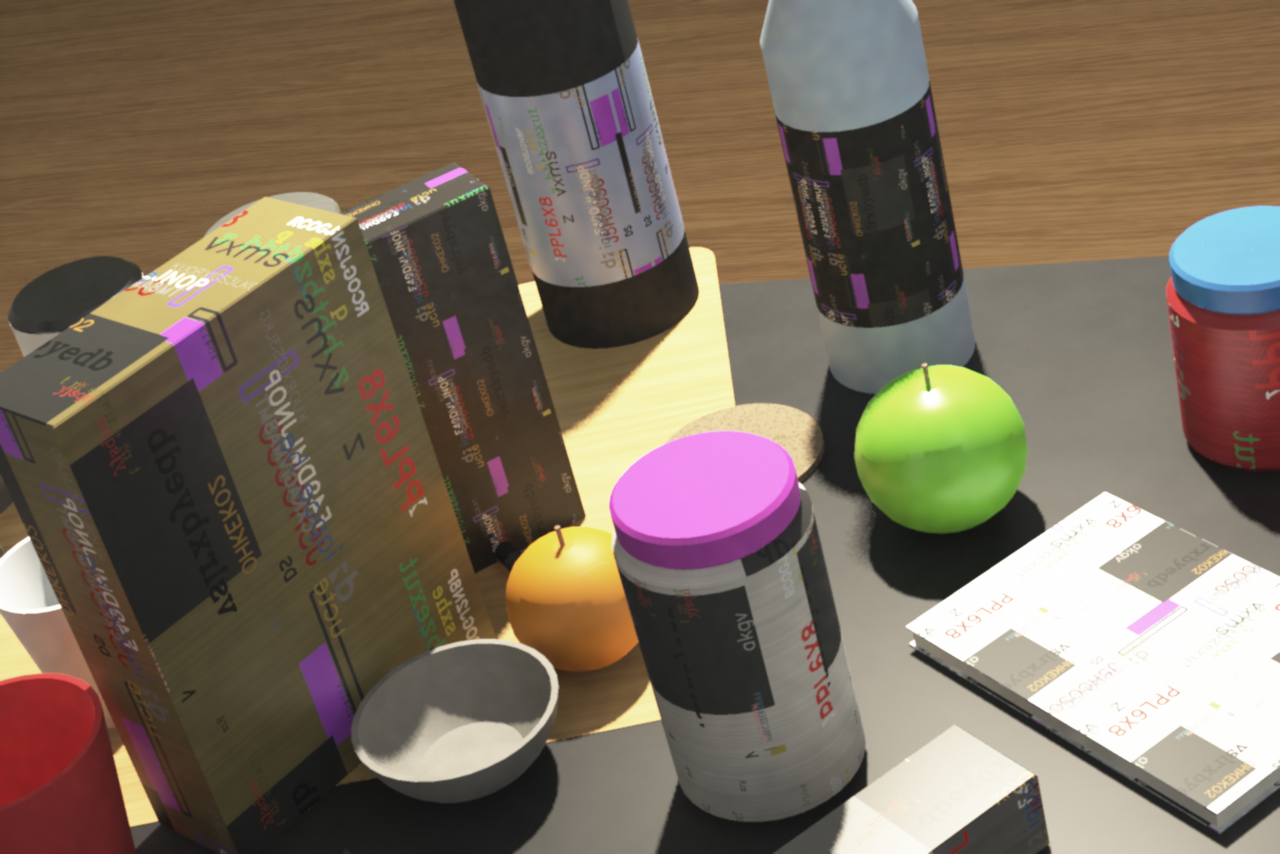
What depth does the camera see the spot at pixel (x=927, y=263) at? Report lengths in inches. Number only.
=> 45.3
Work out how far the bowl at (x=458, y=720) is from the camera's viewpoint. Report lengths in inches. Number only.
=> 40.7
Depth check: which is nearer the camera, the jar at (x=737, y=625) or the spot at pixel (x=579, y=646)?
=> jar at (x=737, y=625)
which is nearer, the spot at pixel (x=361, y=14) or the box at (x=239, y=515)
=> box at (x=239, y=515)
